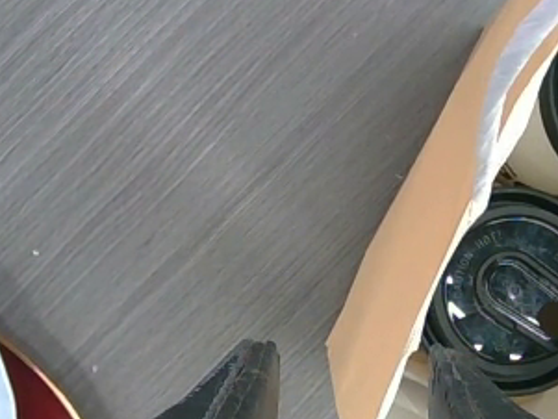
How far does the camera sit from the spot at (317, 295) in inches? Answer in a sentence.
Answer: The depth is 16.4 inches.
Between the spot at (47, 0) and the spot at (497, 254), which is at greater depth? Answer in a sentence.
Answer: The spot at (47, 0) is farther.
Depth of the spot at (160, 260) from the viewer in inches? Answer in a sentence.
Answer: The depth is 16.6 inches.
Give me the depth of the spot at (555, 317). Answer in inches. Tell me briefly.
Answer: Depth: 11.3 inches.
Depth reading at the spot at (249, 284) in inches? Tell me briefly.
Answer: 16.5 inches.
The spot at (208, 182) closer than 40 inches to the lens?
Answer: yes
